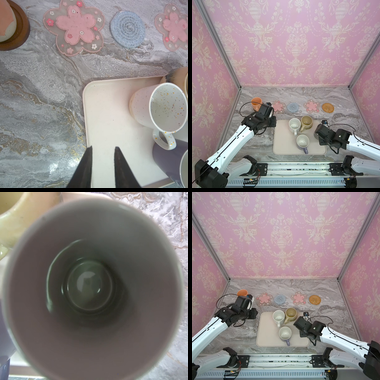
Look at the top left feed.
To bring the tool in line with the dark brown coaster seen at 19,32, nudge it left.
In the wrist view, the vertical jog that puts the tool tip in line with the dark brown coaster seen at 19,32 is nine centimetres up.
